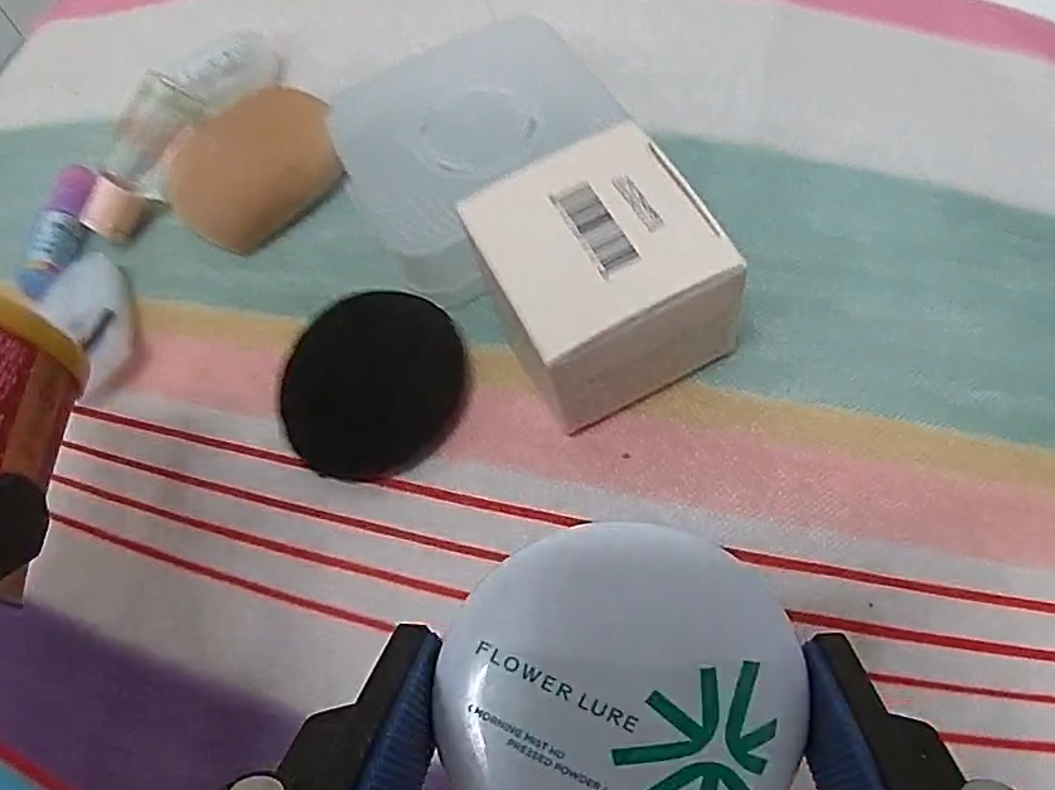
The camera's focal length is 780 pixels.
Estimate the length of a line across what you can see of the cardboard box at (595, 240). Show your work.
Real span: about 6.2 cm
Opposite edges: (552, 155), (669, 383)
Span in the image = sqrt((669 - 552)^2 + (383 - 155)^2) = 256 px
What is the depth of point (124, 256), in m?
0.23
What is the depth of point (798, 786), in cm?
16.6
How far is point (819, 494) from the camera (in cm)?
19.0
